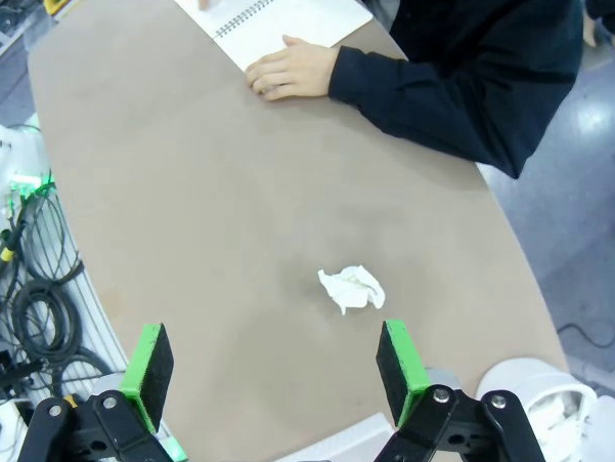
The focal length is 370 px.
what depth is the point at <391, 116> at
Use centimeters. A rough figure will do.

About 45 cm.

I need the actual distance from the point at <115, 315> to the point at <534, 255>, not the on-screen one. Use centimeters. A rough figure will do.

My estimate is 145 cm.

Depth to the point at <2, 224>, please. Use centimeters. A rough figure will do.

68 cm or so.

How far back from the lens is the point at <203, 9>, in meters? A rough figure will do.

The point at <203, 9> sits about 0.53 m away.

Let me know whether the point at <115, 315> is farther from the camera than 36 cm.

Yes

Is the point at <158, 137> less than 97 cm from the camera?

Yes

